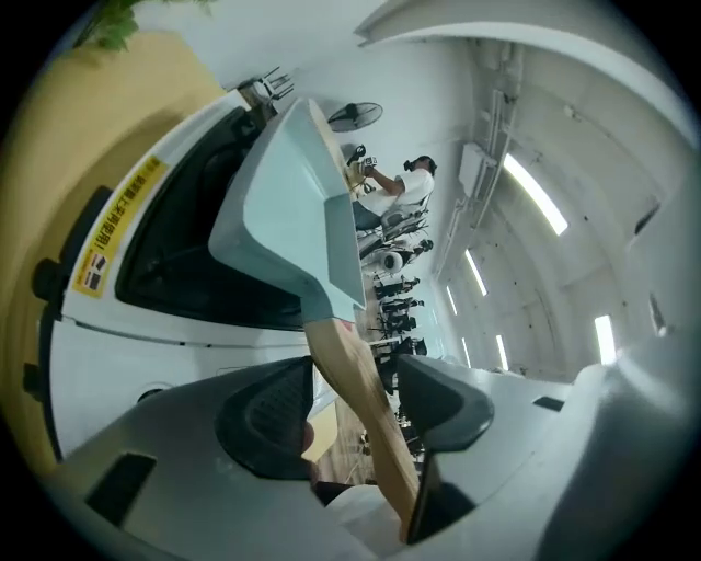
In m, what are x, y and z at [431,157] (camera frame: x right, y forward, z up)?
(1.478, 2.517, 2.304)

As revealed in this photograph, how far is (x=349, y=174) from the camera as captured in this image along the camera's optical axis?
1.287 metres

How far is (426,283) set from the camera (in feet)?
18.414

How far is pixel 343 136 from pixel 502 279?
4.589 m

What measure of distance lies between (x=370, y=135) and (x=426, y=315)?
5.204m

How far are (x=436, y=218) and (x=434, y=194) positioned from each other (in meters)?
0.858

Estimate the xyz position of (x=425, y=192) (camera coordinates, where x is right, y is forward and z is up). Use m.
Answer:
(0.525, 1.050, 0.627)

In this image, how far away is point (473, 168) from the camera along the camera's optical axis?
7.158 feet

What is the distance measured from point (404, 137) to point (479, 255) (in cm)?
372.2

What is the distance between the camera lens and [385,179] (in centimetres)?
103.6

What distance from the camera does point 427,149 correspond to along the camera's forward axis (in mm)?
2386

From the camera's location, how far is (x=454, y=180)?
295.9 centimetres

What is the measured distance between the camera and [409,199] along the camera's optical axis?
1.043 metres

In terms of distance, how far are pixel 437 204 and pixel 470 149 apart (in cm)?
162.1

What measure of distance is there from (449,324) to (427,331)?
832 millimetres

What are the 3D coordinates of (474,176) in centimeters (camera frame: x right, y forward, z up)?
(216.9, 225.2, 182.2)

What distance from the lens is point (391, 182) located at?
1.014 m

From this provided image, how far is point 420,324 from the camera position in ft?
17.035
